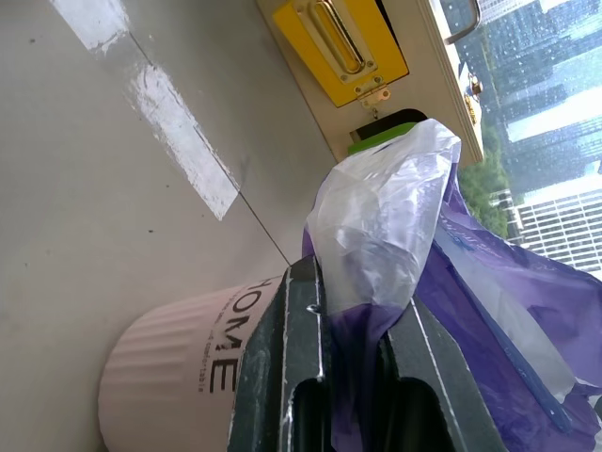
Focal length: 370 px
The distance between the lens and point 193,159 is 9.7 inches.
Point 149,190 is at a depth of 8.2 inches.
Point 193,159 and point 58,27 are 3.8 inches apart.
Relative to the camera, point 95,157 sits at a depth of 7.4 inches.
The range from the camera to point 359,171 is 3.8 inches.
